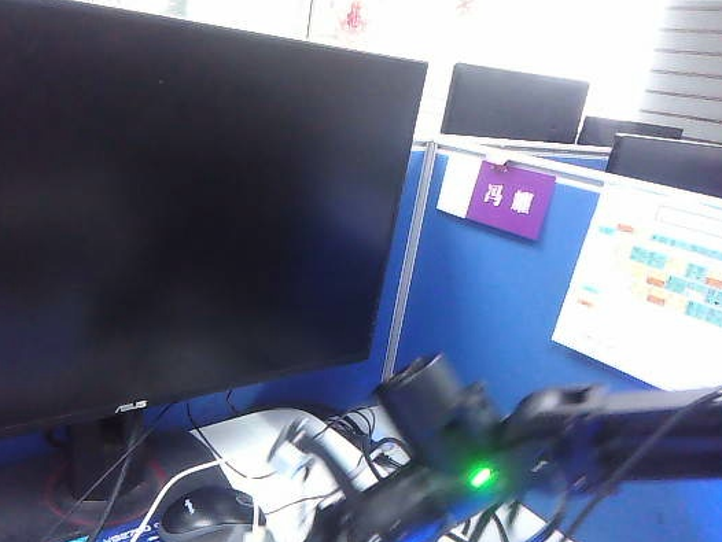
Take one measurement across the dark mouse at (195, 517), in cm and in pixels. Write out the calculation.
Real size ≈ 9.1 cm
Edges: (162, 517), (251, 517)
Apparent size = 251 − 162 = 89 px
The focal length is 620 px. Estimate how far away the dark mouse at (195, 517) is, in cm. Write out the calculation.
Distance = focal length × real size / apparent size = 620 × 9.1 / 89 = 63.4 cm
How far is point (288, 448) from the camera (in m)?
0.443
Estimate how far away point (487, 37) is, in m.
2.643
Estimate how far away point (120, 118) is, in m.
0.490
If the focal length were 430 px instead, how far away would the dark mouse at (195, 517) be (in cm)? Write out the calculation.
Distance = focal length × real size / apparent size = 430 × 9.1 / 89 = 44.0 cm
